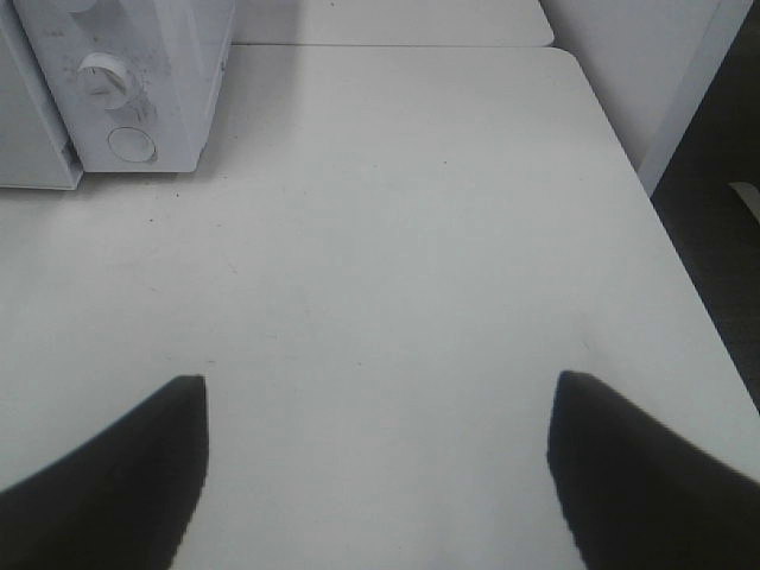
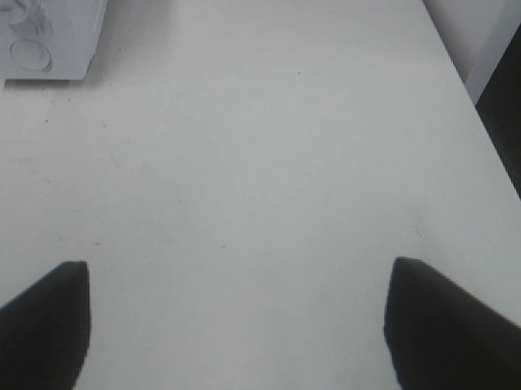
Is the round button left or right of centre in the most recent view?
left

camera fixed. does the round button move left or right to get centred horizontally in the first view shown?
right

